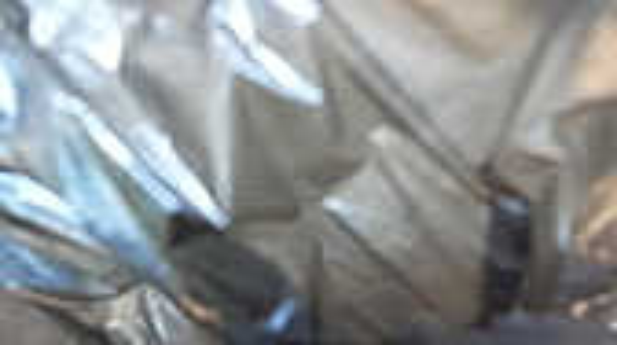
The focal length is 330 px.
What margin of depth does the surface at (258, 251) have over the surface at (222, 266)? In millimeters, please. 31
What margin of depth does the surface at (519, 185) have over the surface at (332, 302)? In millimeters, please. 31
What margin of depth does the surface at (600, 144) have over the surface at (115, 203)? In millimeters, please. 46
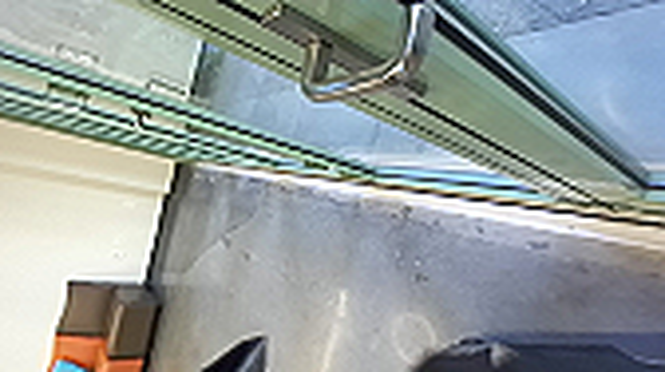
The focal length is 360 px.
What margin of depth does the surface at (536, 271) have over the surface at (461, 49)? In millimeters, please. 773
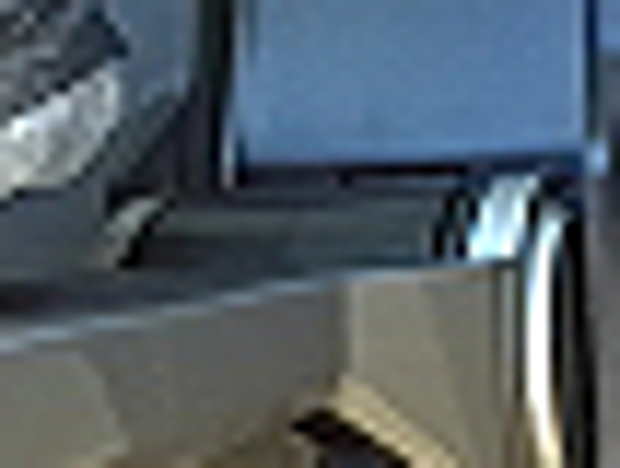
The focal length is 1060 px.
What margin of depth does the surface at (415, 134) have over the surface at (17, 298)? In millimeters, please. 262
